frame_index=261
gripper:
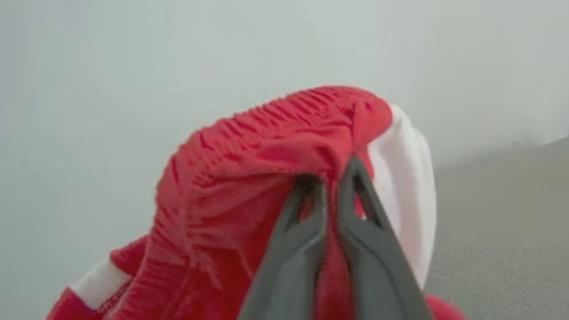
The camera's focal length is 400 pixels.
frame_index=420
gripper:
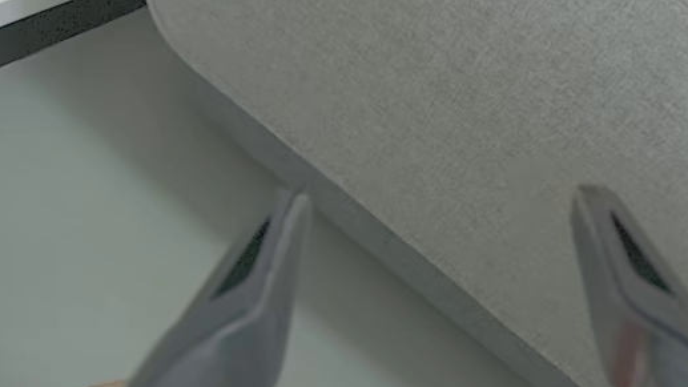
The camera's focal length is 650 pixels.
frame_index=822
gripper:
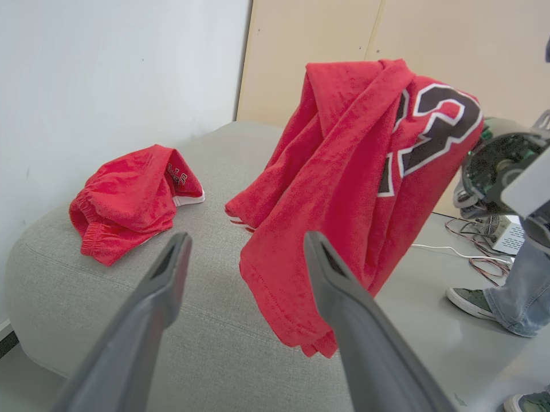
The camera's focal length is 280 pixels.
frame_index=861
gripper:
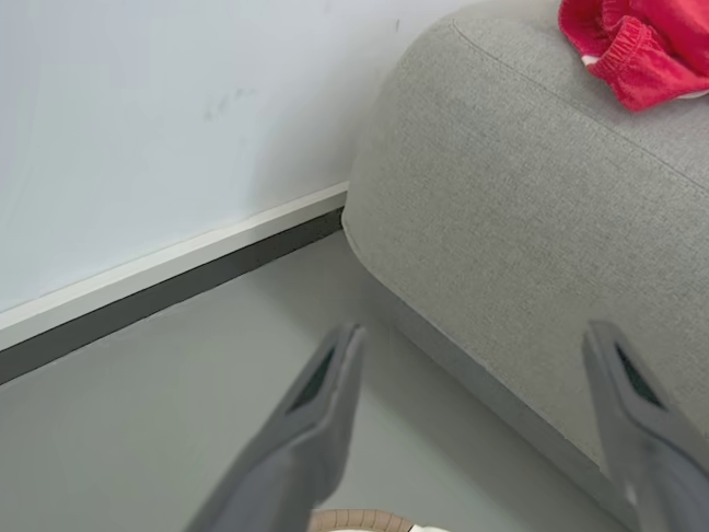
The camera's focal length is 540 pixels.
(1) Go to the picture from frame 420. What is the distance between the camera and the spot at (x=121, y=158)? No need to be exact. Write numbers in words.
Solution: fifty-two centimetres
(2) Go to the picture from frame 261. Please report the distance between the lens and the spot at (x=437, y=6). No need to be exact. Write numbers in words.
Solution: seventy-one centimetres
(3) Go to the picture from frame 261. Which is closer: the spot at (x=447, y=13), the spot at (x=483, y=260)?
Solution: the spot at (x=483, y=260)
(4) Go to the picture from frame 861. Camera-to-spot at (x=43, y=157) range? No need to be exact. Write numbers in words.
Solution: forty centimetres
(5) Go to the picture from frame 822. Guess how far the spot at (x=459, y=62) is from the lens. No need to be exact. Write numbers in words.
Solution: one hundred twenty-five centimetres
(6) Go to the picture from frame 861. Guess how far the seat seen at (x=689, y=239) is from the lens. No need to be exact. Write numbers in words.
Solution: thirty centimetres
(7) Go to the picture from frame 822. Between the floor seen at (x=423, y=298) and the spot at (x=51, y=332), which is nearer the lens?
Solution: the spot at (x=51, y=332)
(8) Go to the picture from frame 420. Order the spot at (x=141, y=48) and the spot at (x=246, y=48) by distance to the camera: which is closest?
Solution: the spot at (x=246, y=48)
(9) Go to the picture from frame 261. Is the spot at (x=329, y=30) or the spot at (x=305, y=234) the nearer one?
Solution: the spot at (x=305, y=234)
